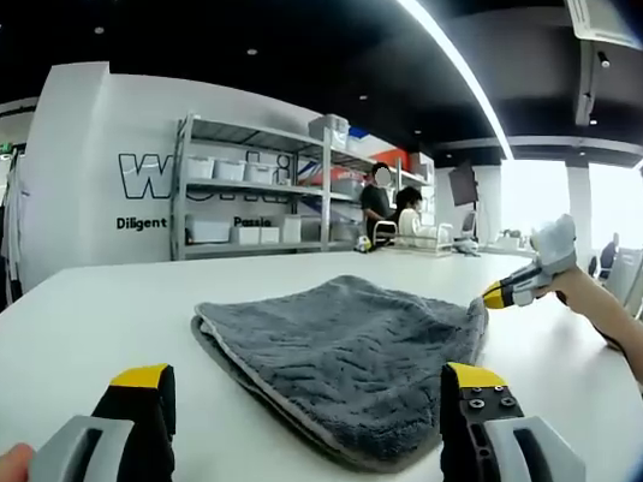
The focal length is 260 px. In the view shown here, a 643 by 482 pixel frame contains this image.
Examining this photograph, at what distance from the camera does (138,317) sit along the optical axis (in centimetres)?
29.5

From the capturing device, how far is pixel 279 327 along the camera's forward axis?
304 millimetres

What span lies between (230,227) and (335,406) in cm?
244.5

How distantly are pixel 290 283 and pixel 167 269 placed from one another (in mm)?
404

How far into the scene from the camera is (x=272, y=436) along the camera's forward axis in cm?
12.8

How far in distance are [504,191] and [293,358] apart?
674.6 centimetres

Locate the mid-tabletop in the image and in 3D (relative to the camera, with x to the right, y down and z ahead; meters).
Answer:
(97, 317), at (-0.338, 0.112, 0.260)

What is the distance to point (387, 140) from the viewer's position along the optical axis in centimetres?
464.0

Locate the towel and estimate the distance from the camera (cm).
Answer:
[350, 347], 23.5 cm

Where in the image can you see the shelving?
(254, 191)

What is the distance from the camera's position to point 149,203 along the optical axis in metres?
2.076

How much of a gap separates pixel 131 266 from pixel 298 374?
0.808 metres

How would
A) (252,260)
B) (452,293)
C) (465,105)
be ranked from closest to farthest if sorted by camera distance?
(452,293)
(252,260)
(465,105)

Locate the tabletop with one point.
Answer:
[61,317]

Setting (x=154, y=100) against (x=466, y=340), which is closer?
(x=466, y=340)

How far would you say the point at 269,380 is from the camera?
0.565 feet

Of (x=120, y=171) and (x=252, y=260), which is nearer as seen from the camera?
(x=252, y=260)

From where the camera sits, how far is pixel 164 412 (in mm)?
66

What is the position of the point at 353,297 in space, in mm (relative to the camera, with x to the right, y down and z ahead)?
(58, 99, 439)

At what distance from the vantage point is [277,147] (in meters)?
2.872

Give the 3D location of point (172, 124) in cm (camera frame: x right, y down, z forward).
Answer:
(-153.9, -126.2, 214.2)
